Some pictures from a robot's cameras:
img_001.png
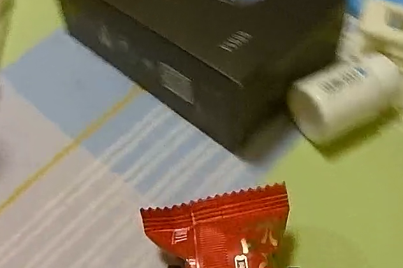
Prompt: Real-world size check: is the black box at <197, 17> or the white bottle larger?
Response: The black box.

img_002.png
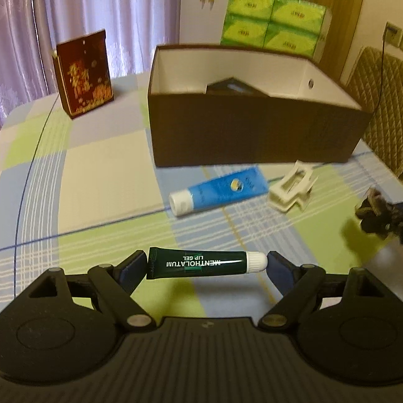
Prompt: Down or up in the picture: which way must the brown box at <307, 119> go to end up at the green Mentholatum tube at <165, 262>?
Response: Down.

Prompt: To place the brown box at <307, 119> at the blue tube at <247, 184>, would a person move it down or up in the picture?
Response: Down.

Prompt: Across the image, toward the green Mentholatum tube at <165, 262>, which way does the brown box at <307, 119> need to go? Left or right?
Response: Left.

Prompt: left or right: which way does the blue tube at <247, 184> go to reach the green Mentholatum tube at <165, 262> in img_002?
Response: Left.

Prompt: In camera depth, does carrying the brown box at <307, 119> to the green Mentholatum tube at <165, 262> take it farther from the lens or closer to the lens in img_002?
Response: Closer.

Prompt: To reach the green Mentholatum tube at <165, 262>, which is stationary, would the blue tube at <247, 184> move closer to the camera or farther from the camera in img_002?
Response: Closer.

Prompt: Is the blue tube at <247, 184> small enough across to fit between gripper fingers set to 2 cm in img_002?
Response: No.

